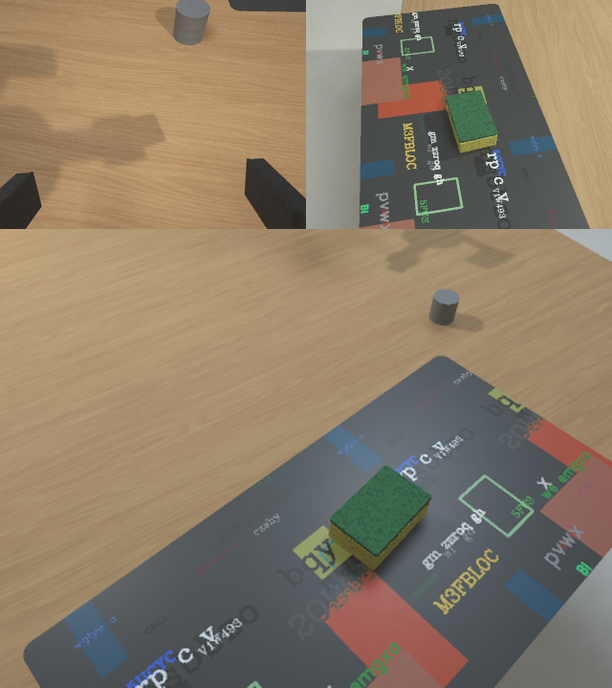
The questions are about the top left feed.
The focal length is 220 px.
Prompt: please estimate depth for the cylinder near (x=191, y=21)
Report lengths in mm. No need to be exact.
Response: Approximately 243 mm.

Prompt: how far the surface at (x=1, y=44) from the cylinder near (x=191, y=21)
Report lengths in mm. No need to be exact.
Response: Approximately 232 mm.

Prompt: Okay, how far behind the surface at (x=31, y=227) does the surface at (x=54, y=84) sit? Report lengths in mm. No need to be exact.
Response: Approximately 72 mm.

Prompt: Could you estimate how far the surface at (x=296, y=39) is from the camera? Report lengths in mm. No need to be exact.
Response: Approximately 282 mm.

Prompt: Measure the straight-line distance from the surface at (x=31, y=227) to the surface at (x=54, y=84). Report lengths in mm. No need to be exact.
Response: Approximately 141 mm.

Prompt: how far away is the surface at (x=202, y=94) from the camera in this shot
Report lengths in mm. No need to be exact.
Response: Approximately 233 mm.

